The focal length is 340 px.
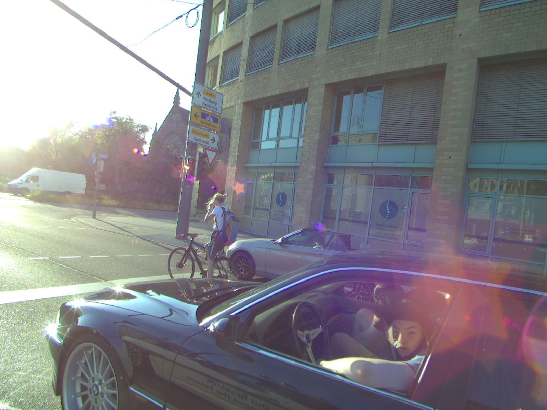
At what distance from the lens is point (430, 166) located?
11960 mm

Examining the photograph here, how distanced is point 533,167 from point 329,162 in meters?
6.88

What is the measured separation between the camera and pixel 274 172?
17.1 metres

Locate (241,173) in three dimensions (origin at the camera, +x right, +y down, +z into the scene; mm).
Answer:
(-1789, -1651, 18594)

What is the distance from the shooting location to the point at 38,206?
2099 cm

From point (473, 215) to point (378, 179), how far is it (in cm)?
436

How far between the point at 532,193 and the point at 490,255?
383cm

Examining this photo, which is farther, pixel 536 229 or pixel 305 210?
pixel 305 210

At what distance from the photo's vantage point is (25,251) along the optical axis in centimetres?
730

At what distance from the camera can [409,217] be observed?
12534 mm

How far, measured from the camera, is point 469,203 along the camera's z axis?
37.5 ft

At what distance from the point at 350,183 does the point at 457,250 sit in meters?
4.91

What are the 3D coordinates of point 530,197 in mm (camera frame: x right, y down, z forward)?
(7803, -217, 10534)

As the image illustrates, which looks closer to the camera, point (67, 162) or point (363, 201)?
point (363, 201)

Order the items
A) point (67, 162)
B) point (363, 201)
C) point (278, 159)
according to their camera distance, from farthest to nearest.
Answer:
point (67, 162), point (278, 159), point (363, 201)

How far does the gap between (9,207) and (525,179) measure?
22862mm

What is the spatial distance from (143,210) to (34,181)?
11.1 m

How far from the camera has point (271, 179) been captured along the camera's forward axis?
19403 mm

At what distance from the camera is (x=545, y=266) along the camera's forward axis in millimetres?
10154

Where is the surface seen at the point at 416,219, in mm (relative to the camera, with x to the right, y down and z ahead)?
(5180, 500, 12414)

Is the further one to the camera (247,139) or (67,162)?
(67,162)

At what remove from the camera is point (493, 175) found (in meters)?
11.1

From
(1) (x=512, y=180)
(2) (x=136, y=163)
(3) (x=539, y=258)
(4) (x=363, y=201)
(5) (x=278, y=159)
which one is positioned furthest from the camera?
(2) (x=136, y=163)
